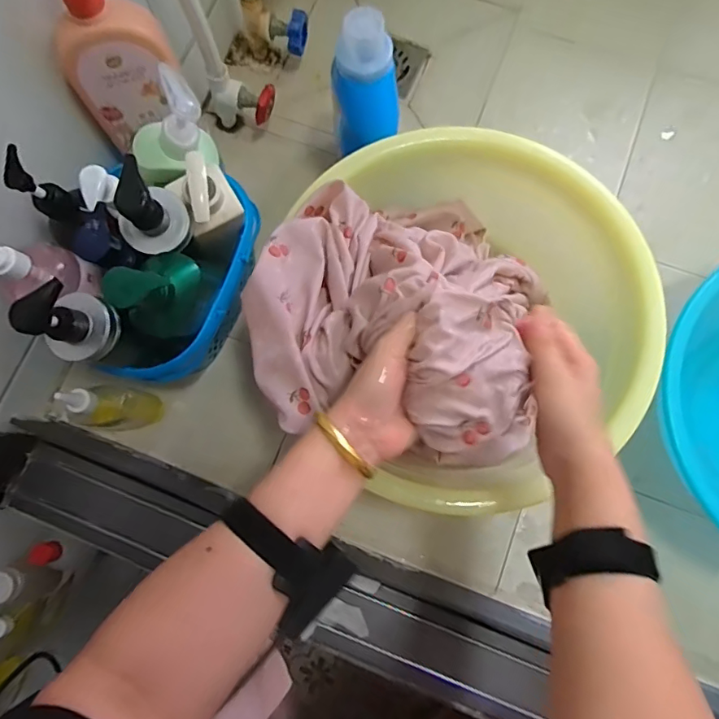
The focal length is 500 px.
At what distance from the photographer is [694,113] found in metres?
0.698

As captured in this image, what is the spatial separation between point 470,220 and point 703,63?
0.449 metres

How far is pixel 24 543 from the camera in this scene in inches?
26.34

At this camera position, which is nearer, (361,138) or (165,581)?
(165,581)

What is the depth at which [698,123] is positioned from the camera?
69.4cm

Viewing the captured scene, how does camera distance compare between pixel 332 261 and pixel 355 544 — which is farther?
pixel 355 544

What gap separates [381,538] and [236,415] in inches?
9.44

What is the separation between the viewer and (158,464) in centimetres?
60.4

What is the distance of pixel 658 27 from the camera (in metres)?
0.734

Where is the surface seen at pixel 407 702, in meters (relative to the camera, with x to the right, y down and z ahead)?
(0.073, 0.517, 0.748)

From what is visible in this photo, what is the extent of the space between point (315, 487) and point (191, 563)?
0.090 meters

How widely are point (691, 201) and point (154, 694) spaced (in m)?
0.806

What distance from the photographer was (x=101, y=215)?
1.444 ft

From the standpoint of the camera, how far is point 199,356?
541 mm

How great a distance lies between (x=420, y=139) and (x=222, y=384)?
38.0 centimetres

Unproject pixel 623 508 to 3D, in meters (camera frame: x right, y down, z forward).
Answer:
(0.163, 0.092, 0.306)

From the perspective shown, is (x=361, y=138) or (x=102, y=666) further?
(x=361, y=138)

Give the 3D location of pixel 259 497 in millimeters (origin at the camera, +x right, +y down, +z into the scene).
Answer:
(-69, 95, 343)

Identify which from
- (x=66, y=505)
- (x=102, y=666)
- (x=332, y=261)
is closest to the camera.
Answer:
(x=102, y=666)

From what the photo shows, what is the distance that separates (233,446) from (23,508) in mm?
258

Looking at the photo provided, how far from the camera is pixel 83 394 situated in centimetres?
50.5

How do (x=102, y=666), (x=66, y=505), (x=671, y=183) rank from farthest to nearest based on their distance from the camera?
(x=671, y=183), (x=66, y=505), (x=102, y=666)

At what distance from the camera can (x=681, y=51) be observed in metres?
0.717
